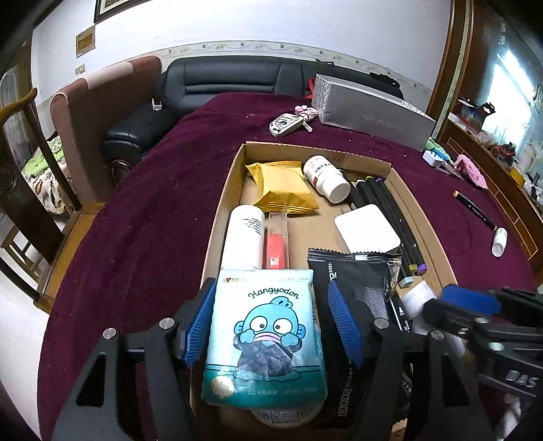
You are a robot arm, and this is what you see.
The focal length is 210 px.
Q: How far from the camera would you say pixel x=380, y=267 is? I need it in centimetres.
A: 12.5 cm
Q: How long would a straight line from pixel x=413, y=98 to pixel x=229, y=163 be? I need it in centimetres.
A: 189.9 cm
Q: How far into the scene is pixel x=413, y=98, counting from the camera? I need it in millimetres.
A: 1209 mm
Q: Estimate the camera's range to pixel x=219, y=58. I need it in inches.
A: 39.9 in
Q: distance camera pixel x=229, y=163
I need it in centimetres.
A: 25.2 cm
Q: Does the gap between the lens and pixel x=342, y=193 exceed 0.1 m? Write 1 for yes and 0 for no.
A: 1
